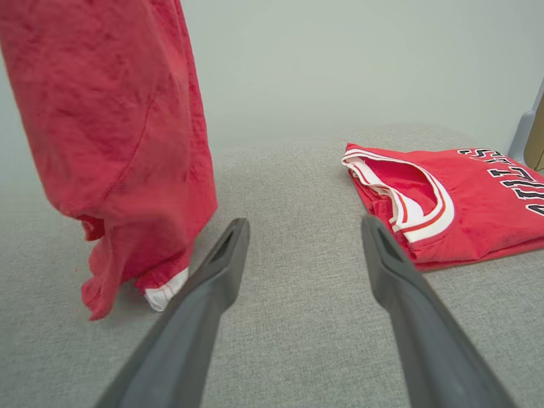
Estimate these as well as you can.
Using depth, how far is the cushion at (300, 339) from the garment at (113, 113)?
Straight-line distance, the cushion at (300, 339) to the garment at (113, 113): 7 inches.

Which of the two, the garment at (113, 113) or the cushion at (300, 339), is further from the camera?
Of the pair the garment at (113, 113) and the cushion at (300, 339), the one farther out is the cushion.

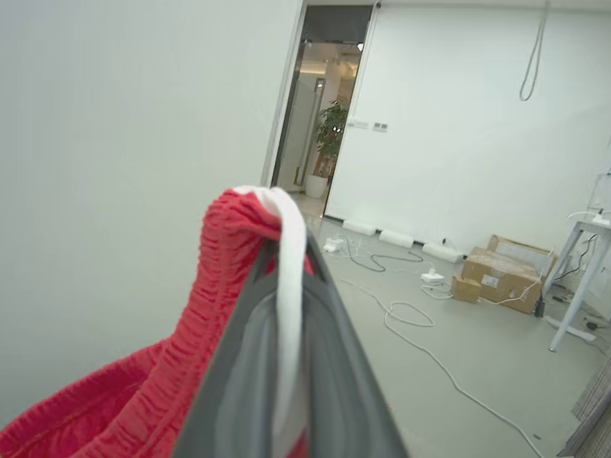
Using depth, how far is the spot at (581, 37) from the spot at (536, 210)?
Straight-line distance, the spot at (581, 37) to the spot at (536, 210): 60 inches.

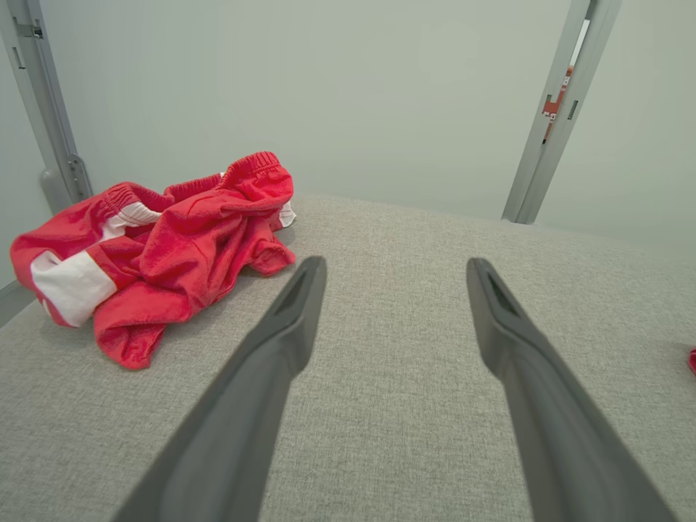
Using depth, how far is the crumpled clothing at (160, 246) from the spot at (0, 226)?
Straight-line distance, the crumpled clothing at (160, 246) to the spot at (0, 226): 25 inches.

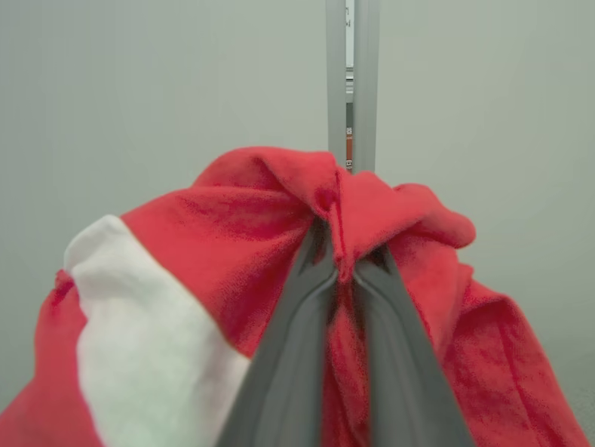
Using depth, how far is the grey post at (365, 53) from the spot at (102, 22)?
Straight-line distance, the grey post at (365, 53) to the spot at (102, 22): 13 inches.

